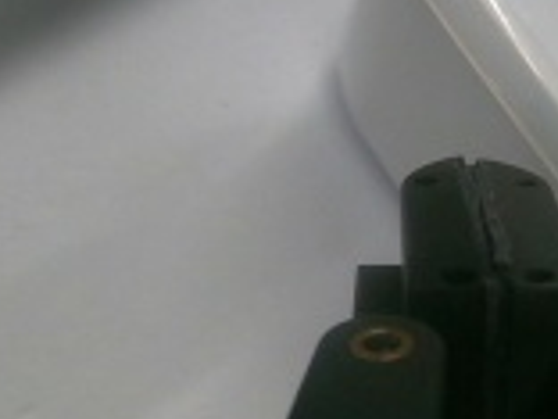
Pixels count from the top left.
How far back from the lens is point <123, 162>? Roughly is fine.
The depth is 15 cm.

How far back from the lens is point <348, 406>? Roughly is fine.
The depth is 7 cm.

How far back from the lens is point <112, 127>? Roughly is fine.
The depth is 15 cm.

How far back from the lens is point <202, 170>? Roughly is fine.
The depth is 15 cm.

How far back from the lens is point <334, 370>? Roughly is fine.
The depth is 7 cm.

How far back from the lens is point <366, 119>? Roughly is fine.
The depth is 16 cm.

